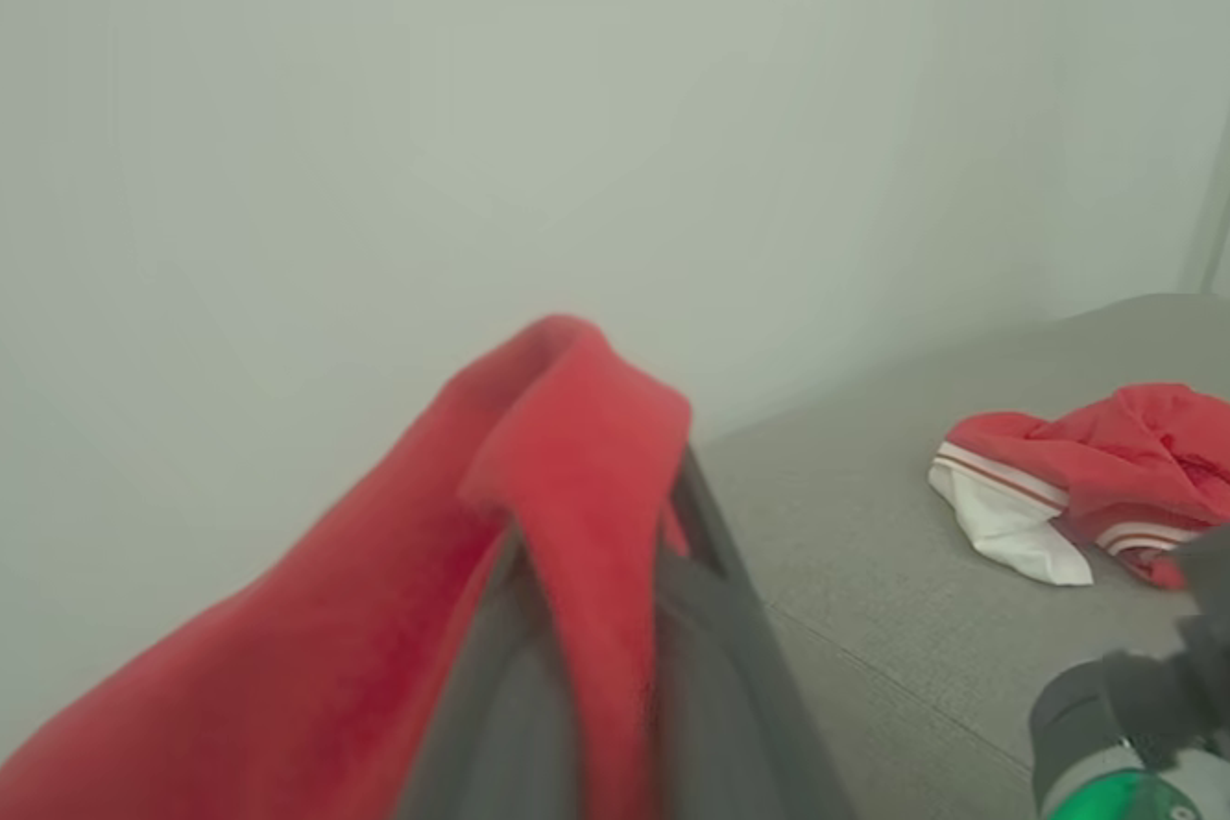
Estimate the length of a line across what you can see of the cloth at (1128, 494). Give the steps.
Real size ≈ 11.2 cm
Opposite edges: (1128, 386), (1128, 569)
Size in pixels = 569 − 386 = 183 px
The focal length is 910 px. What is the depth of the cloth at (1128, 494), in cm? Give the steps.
Depth = focal length × real size / size in pixels = 910 × 11.2 / 183 = 55.7 cm
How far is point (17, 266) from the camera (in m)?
0.485
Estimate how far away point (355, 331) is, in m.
0.642
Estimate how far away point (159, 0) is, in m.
0.487
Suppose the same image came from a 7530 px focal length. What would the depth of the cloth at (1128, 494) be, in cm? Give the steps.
Depth = focal length × real size / size in pixels = 7530 × 11.2 / 183 = 460.9 cm
